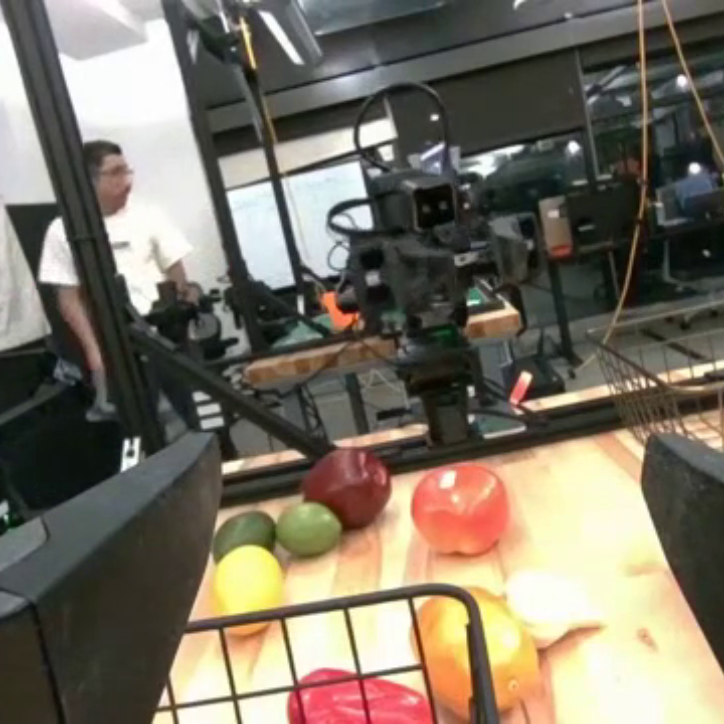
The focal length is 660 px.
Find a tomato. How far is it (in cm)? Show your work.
Position in the image: (459, 495)
Edge pixels: (413, 509), (507, 509)
Size in pixels = 507 − 413 = 94 px
Actual size ≈ 7.7 cm
Distance = focal length × actual size / size in pixels = 660 × 7.7 / 94 = 54.1 cm
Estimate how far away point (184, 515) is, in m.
0.090
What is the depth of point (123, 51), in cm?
369.8
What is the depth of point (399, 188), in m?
0.629
